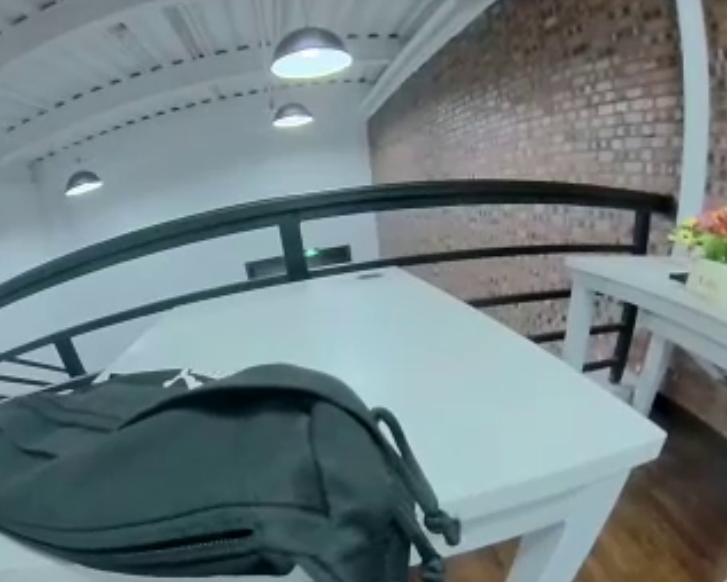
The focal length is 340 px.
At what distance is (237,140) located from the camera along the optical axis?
5.58 meters

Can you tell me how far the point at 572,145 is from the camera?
1.89m

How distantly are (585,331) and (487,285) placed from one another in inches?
82.29

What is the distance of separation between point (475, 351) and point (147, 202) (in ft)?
20.78

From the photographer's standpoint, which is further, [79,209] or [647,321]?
[79,209]

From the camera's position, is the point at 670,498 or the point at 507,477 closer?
the point at 507,477

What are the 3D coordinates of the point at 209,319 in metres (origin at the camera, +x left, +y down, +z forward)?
(0.313, 0.046, 0.684)

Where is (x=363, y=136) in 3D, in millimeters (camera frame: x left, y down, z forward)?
(-3, -2670, 6144)

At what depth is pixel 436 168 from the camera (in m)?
3.75

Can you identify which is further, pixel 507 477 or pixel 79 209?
pixel 79 209

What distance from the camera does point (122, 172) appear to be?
5149 millimetres

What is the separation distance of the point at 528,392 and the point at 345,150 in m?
6.35

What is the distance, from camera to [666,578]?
0.57 m

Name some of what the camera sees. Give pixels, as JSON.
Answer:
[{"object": "bag", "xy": [180, 463]}]

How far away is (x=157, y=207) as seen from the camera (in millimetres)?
5406

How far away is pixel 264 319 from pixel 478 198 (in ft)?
2.75

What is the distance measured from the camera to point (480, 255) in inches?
48.46

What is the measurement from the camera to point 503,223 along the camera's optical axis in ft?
8.84
